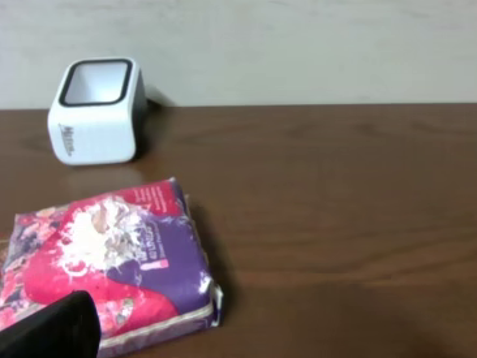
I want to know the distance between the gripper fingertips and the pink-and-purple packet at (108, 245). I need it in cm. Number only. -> 21.3
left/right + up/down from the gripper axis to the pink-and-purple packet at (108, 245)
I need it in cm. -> left by 12.5 and down by 8.2
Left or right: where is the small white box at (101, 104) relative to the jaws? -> left
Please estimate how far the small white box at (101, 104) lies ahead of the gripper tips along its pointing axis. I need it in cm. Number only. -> 37.1
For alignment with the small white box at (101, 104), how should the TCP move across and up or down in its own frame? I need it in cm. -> left by 22.1 and down by 5.1
